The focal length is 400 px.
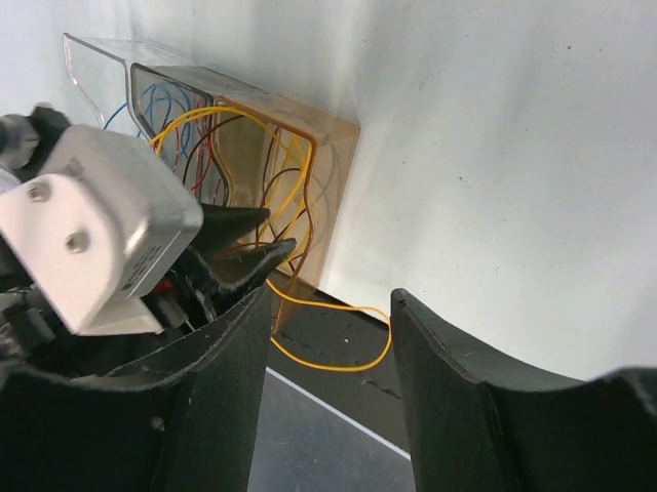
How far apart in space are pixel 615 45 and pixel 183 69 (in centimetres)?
27.5

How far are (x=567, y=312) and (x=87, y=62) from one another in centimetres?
48.3

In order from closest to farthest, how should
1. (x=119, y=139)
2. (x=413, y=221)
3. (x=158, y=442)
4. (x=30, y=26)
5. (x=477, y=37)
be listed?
(x=158, y=442) < (x=119, y=139) < (x=477, y=37) < (x=413, y=221) < (x=30, y=26)

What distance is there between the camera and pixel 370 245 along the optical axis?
0.312 meters

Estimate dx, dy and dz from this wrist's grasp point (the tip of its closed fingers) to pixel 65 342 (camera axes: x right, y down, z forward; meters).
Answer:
(-0.112, 0.023, 0.018)

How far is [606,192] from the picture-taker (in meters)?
0.219

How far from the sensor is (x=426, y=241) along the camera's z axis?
0.286 metres

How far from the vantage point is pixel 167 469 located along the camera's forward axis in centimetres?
6.3

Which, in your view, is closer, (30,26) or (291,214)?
(291,214)

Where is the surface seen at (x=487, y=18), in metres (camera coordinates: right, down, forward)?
(0.084, -0.126, 0.217)

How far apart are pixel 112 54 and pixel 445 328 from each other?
1.005 feet

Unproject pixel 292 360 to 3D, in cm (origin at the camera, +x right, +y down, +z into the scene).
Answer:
(-4.2, 11.4, 41.0)

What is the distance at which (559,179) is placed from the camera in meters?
0.228

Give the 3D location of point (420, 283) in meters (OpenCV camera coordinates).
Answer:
(0.065, 0.026, 0.301)

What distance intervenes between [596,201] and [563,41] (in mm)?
88

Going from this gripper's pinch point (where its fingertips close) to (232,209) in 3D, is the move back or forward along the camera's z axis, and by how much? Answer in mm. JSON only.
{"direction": "forward", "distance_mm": 96}

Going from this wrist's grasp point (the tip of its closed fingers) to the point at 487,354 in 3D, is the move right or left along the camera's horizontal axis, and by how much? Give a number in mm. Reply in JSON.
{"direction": "right", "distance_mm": 34}

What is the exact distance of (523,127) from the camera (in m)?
0.228

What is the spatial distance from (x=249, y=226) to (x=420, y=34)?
157 mm

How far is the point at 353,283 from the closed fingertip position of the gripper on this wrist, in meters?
0.186

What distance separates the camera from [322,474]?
459 mm

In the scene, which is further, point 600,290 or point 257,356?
point 600,290

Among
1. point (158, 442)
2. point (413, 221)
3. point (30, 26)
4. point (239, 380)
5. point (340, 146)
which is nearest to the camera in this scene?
point (158, 442)

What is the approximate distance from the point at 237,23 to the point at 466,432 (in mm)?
320

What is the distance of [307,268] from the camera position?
0.350m

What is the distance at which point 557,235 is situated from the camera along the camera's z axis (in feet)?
0.787

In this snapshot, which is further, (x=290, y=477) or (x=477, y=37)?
(x=290, y=477)
